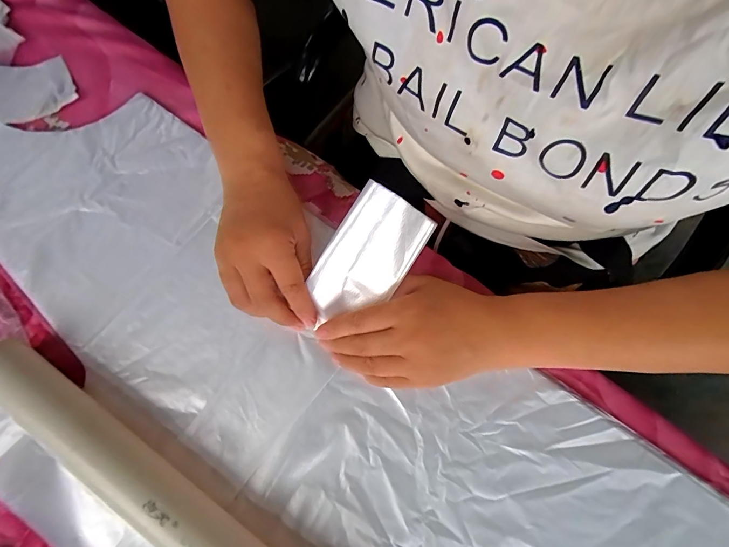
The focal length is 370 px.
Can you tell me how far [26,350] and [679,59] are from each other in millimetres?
433

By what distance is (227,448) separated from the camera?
0.286 metres

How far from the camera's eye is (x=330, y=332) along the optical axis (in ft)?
0.926

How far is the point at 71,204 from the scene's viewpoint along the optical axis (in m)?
0.336

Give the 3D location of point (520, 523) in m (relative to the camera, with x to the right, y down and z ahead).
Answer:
(0.114, 0.183, 0.274)

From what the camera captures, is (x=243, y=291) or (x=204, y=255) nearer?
(x=243, y=291)

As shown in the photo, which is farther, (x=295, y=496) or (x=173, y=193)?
(x=173, y=193)

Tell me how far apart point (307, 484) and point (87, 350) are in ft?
0.677

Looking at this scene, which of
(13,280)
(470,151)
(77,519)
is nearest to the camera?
(470,151)

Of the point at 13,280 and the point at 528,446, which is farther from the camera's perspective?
the point at 13,280

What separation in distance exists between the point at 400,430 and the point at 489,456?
0.230 feet

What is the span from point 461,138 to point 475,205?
8.0 cm

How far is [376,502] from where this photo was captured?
276mm

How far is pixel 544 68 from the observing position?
0.199m

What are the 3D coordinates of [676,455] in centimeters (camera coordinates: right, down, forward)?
(24.3, 14.1, 29.1)

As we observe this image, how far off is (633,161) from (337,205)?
8.72 inches

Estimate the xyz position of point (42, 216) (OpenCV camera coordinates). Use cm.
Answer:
(-28.5, -5.0, 33.2)

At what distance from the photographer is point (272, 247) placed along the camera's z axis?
25.9 cm

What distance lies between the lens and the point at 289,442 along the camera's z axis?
0.940 ft

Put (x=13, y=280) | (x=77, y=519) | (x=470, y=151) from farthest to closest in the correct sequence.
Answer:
(x=13, y=280) → (x=77, y=519) → (x=470, y=151)

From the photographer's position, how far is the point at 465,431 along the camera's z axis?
0.952 ft

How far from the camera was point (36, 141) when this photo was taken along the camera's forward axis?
35.4 centimetres

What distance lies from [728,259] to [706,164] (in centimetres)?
28.5
